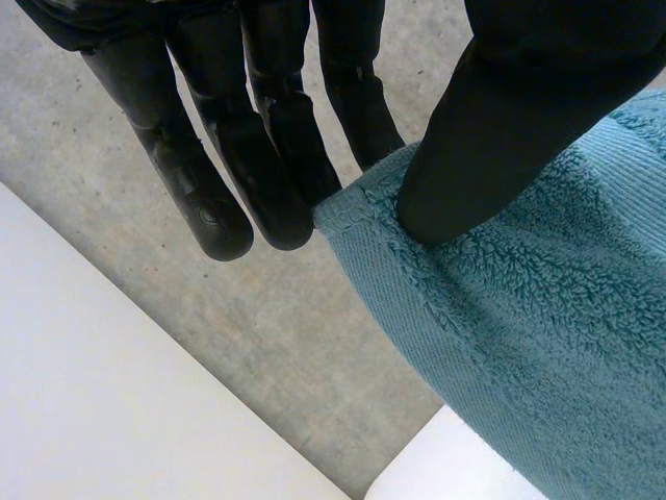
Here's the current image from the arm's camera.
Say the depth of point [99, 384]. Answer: 506 mm
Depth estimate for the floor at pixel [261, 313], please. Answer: 725 mm
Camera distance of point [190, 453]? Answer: 525 mm
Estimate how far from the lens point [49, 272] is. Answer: 623 mm
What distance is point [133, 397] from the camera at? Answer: 532 mm
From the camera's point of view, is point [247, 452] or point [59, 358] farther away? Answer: point [247, 452]
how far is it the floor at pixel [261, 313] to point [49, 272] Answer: 335 mm
